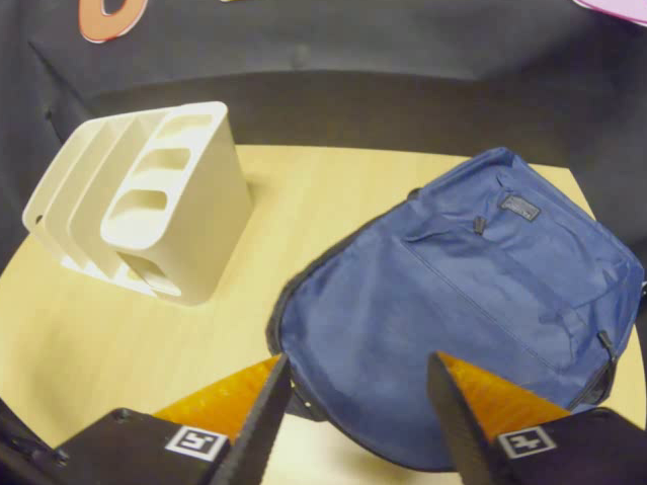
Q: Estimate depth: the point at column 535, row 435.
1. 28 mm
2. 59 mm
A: 2
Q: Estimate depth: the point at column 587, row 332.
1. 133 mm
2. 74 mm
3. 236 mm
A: 3
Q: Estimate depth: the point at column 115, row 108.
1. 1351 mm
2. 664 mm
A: 2
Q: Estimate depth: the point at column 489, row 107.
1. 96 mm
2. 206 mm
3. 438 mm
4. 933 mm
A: 3
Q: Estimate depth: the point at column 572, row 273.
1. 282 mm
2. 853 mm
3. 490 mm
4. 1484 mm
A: 1
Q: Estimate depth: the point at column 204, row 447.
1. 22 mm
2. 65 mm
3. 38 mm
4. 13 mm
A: 2
